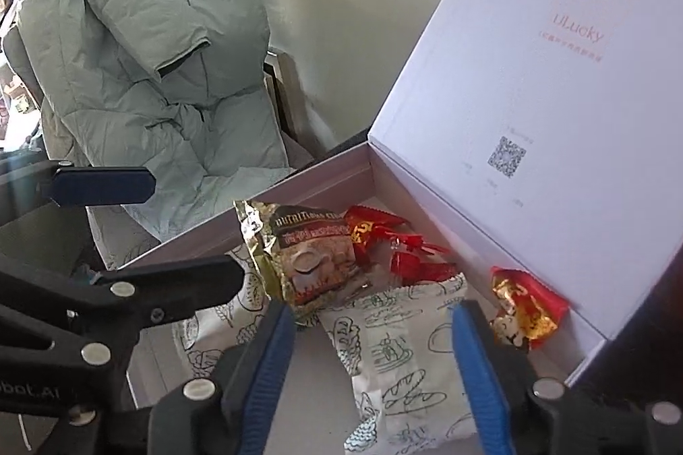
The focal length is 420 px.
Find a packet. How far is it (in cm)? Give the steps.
Location: (302, 247)
Edge pixels: (285, 205), (326, 305)
Span in pixels = √((326 - 285)² + (305 - 205)²) = 108 px
Actual span ≈ 6.3 cm
Distance from the camera = focal length · actual span / span in pixels = 420 · 6.3 / 108 = 24.5 cm
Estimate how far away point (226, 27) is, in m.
0.685
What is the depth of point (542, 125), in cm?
22.0
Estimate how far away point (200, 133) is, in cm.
74.8
